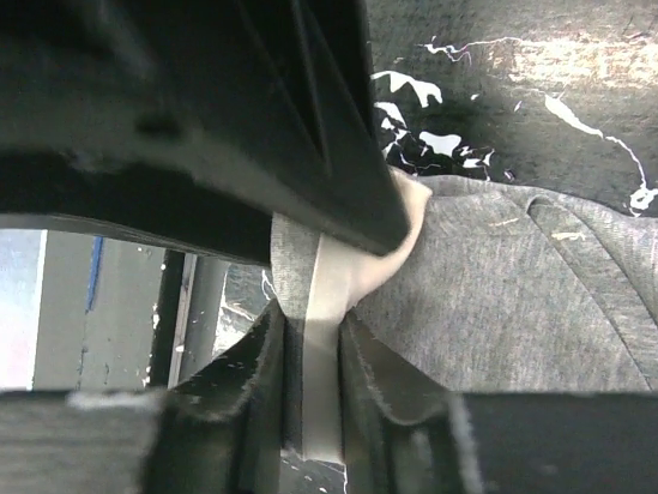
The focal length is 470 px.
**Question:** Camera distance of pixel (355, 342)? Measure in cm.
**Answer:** about 10 cm

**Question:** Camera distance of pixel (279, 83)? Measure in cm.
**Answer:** about 8 cm

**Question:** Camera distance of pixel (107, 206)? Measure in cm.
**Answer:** about 11 cm

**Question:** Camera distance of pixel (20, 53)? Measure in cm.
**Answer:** about 5 cm

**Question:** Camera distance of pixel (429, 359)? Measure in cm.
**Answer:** about 16 cm

